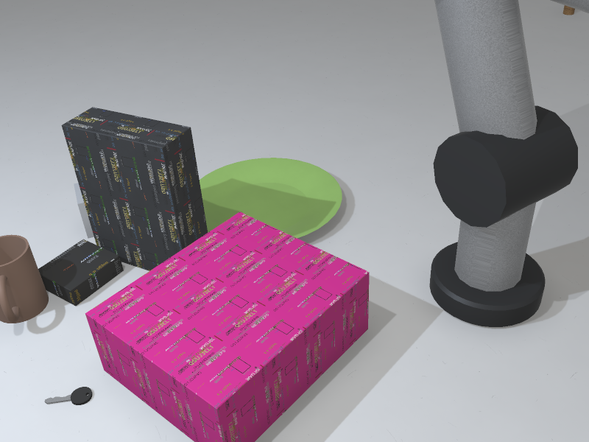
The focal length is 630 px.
[INFO] camera-nearest of the plate near (272,194) and the mug near (19,281): the mug
[INFO] the box near (80,271) depth (from camera): 85 centimetres
[INFO] the spot at pixel (439,257) vs the spot at pixel (578,408) nearer: the spot at pixel (578,408)
[INFO] sensor-to-key near (74,397) distance: 70 centimetres
[INFO] farther-by the spot at pixel (143,267) vs the spot at pixel (356,412): 21 centimetres
[INFO] the spot at pixel (291,331) range from camera: 64 centimetres
